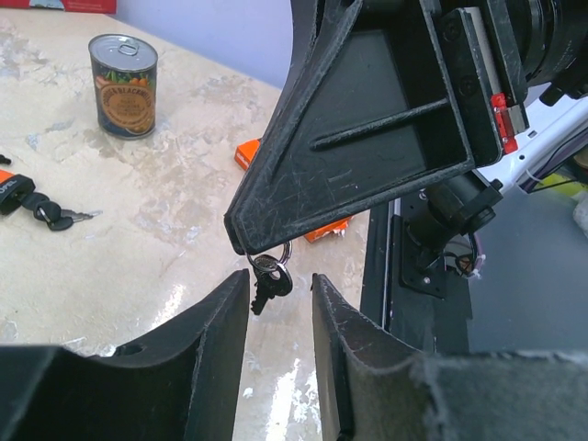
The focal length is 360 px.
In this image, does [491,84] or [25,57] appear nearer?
[491,84]

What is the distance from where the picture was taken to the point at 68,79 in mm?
515

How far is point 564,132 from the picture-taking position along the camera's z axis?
0.387 m

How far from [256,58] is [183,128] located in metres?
0.248

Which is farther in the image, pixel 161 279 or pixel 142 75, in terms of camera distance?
pixel 142 75

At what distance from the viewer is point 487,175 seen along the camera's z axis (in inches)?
16.68

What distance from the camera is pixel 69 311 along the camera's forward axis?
13.35 inches

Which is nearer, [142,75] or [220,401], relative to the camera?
[220,401]

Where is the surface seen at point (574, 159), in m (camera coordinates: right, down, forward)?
(0.636, -0.148, 0.820)

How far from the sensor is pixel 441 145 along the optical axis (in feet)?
0.399

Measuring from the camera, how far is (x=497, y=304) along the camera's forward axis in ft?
1.711

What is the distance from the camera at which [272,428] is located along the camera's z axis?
339 mm

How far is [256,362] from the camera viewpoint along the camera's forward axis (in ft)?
1.214

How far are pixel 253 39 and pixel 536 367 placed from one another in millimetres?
729

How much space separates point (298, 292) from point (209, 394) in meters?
0.358

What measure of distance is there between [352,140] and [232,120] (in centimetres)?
50.3

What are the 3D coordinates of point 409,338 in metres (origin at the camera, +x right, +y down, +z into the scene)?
(0.136, 0.143, 0.442)

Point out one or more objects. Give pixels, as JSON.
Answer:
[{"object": "key", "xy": [267, 284]}, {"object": "metal ring", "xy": [285, 254]}]
